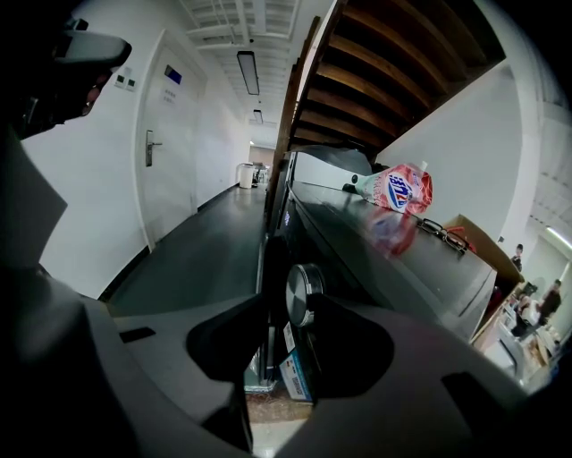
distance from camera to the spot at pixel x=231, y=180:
384 centimeters.
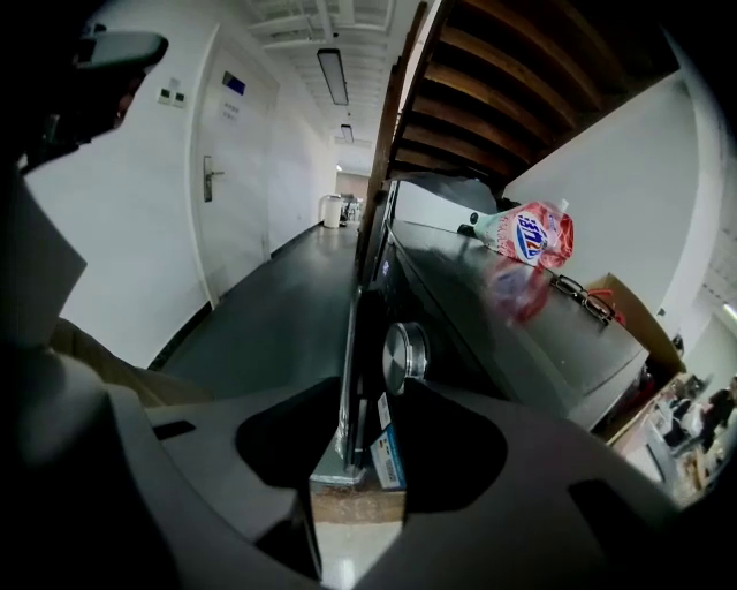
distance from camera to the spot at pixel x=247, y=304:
130 centimeters.
